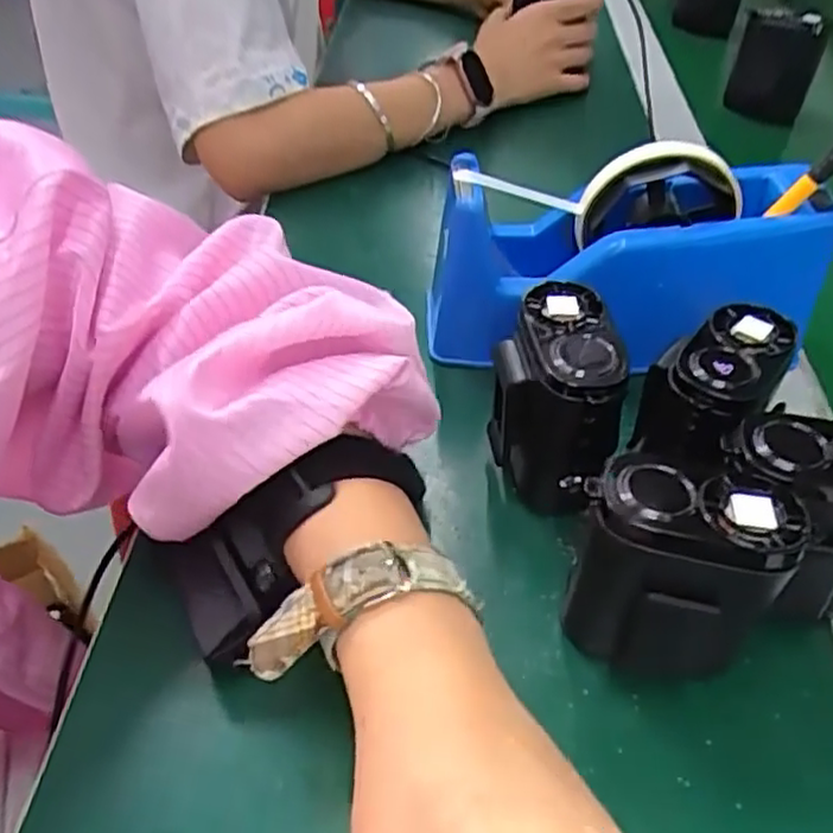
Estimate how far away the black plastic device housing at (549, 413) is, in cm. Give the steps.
Endpoints: (567, 282), (548, 515)
Actual span ≈ 10.4 cm
Span in pixels = sqrt((567 - 548)^2 + (515 - 282)^2) = 234 px
Focal length ≈ 760 px
Depth = focal length * actual span / span in pixels = 760 * 10.4 / 234 = 33.8 cm
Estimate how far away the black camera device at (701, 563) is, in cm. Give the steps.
Endpoints: (696, 465), (641, 676)
Actual span ≈ 8.0 cm
Span in pixels = sqrt((696 - 641)^2 + (676 - 465)^2) = 218 px
Depth = focal length * actual span / span in pixels = 760 * 8.0 / 218 = 27.9 cm
